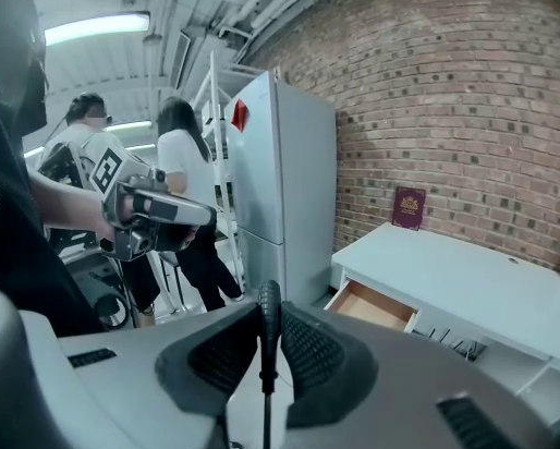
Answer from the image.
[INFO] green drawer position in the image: no green drawer in view
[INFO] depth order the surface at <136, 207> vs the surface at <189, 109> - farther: the surface at <189, 109>
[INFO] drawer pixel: <373, 307>
